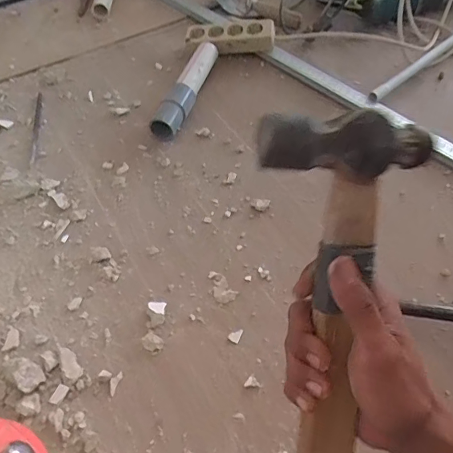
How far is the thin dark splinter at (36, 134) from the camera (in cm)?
89.9
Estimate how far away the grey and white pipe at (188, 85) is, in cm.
92.1
